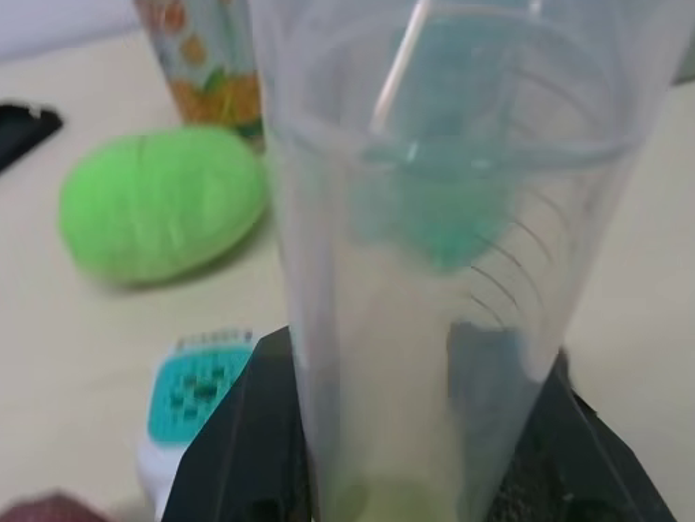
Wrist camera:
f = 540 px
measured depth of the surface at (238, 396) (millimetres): 69
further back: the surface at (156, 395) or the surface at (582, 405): surface at (156, 395)
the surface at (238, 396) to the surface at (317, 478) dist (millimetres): 15
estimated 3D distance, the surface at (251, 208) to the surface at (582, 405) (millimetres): 218
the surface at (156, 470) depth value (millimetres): 164
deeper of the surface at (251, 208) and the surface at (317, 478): surface at (251, 208)
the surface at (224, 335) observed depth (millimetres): 195
